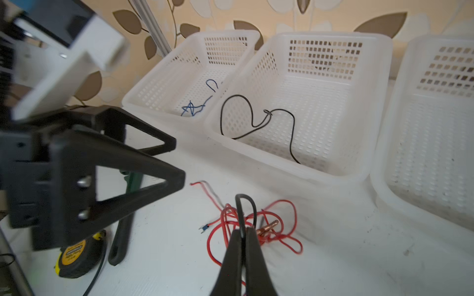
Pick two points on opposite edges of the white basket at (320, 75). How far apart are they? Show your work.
Real size: about 26.4 cm
Edge pixels: (231, 84), (381, 114)
Size in pixels = sqrt((381 - 231)^2 + (114 - 84)^2) = 153 px
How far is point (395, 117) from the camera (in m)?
0.232
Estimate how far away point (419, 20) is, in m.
0.342
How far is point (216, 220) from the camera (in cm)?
30.8
